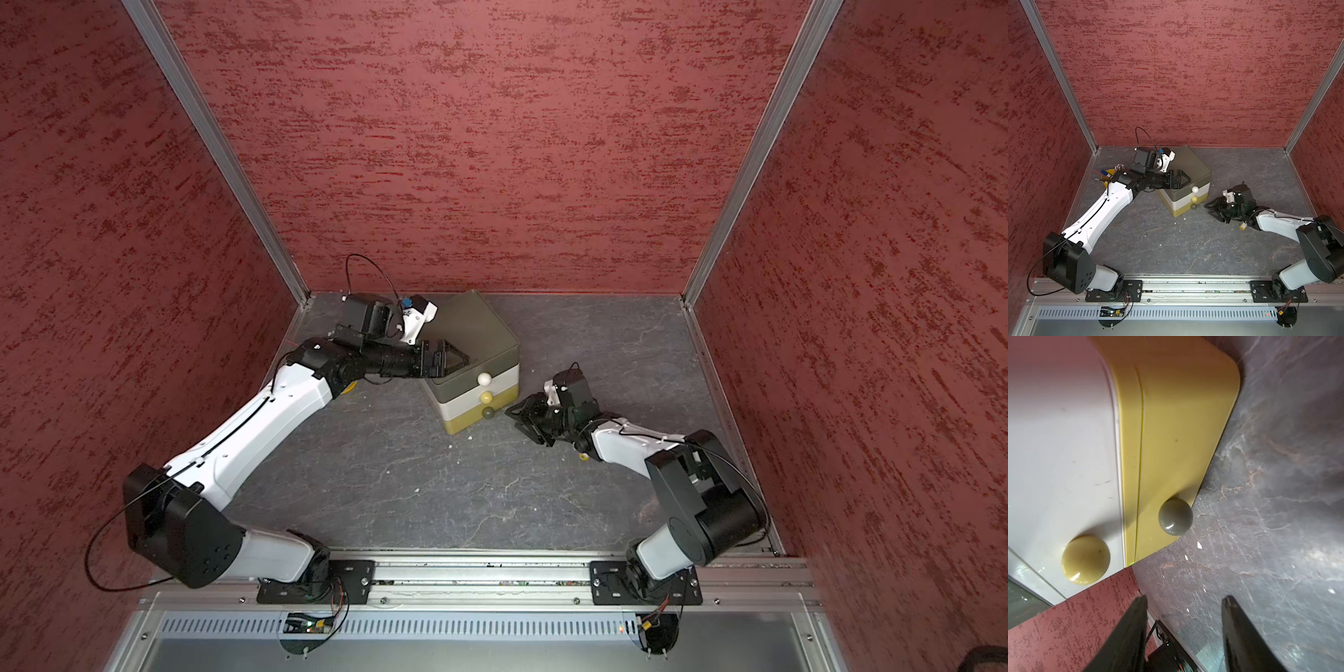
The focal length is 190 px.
The olive knob seen at (1175, 517) farther than the yellow bottom drawer seen at (1177, 423) by? Answer in a sentence.
Along the depth axis, the olive knob seen at (1175, 517) lies beyond the yellow bottom drawer seen at (1177, 423) by 4.9 centimeters.
The yellow knob seen at (1086, 560) vs point (1115, 460): is the first one nearer the camera? Write 1 for yes and 0 for no.
0
How far back from the lens is point (1161, 485)? Answer in a sentence.
From where the picture was taken, point (1161, 485) is about 12.9 centimeters away.
Please tell me whether point (1267, 651) or point (1237, 358) is farther from the camera. Answer in a sentence.
As for point (1267, 651) and point (1237, 358), the farther away is point (1237, 358).
What is the Euclidean distance between the yellow bottom drawer seen at (1177, 423) and the olive knob seen at (1175, 517)? Answer in a sentence.
As the crow flies, the yellow bottom drawer seen at (1177, 423) to the olive knob seen at (1175, 517) is 6.8 centimeters.
Please report the distance between the lens and point (1264, 376). Answer in a sentence.
The distance between the camera and point (1264, 376) comes out to 9.6 centimeters.
